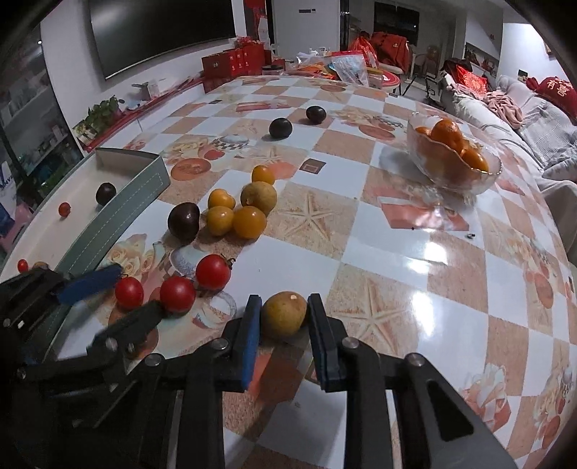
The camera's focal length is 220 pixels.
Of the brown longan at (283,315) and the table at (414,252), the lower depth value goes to the brown longan.
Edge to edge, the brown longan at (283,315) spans 2 cm.
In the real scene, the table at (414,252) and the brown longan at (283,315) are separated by 11 cm, point to point.
